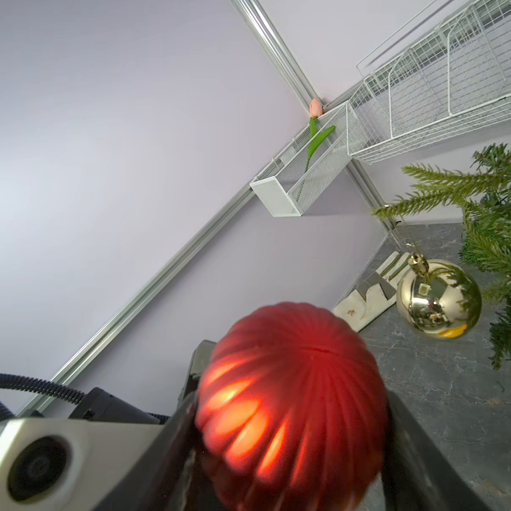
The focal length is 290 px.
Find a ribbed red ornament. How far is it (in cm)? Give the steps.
Location: (292, 398)
Edges: (198, 406), (387, 406)
Span in the image = 387 - 198 = 189 px
Real span: about 4.8 cm
Depth = focal length * real span / span in the image = 290 * 4.8 / 189 = 7.4 cm
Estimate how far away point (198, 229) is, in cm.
67.0
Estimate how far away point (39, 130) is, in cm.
54.8
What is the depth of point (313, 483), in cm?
6.4
